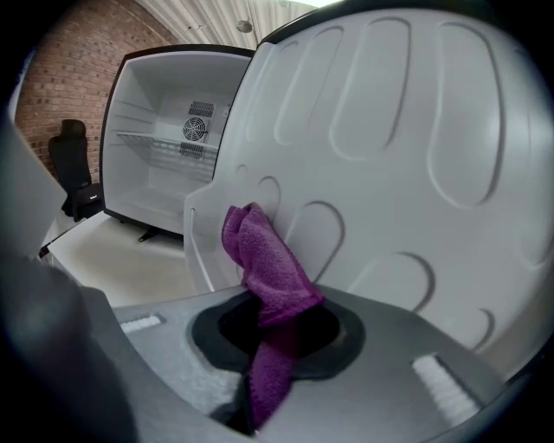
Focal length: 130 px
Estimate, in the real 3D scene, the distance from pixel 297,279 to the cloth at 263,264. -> Best guess: 2.6 centimetres.
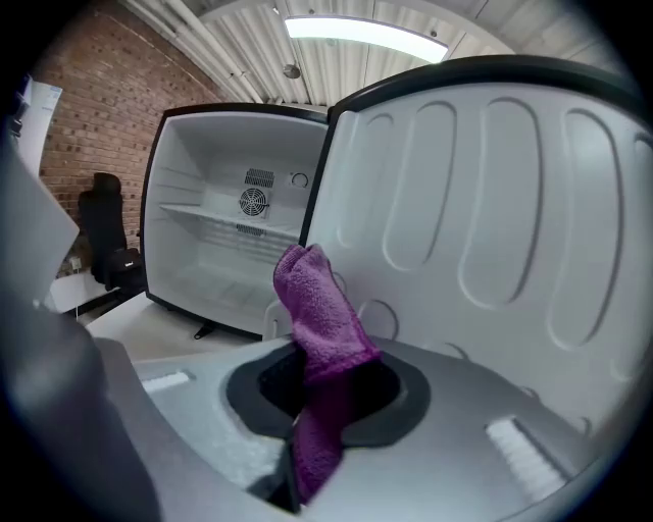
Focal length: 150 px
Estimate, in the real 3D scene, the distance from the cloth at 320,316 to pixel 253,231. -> Best guess: 43.7 centimetres.
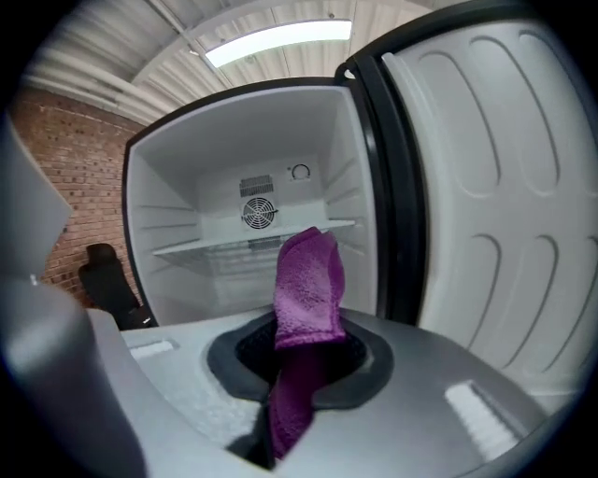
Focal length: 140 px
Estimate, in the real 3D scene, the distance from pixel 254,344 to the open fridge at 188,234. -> Best guess: 34.7 centimetres.
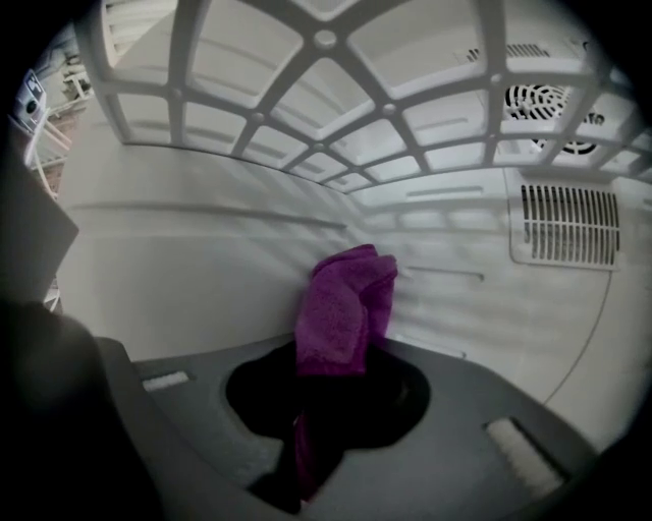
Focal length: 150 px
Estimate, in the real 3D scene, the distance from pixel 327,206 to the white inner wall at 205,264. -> Best guess: 9.0 centimetres.
